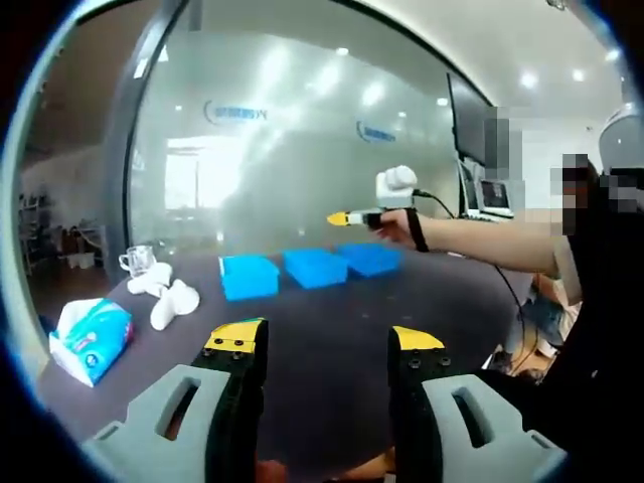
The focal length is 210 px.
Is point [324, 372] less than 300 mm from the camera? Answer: Yes
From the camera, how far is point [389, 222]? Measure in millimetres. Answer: 372 mm
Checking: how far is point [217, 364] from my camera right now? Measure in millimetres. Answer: 60 mm
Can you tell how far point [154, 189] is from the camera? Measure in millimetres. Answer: 525 mm
